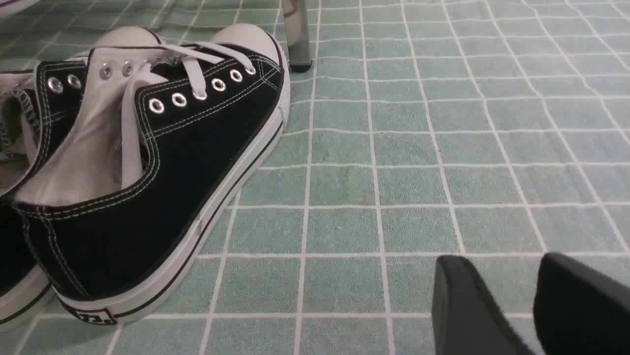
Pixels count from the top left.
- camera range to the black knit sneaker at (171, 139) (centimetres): 27.2
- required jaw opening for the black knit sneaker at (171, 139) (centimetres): 10.2
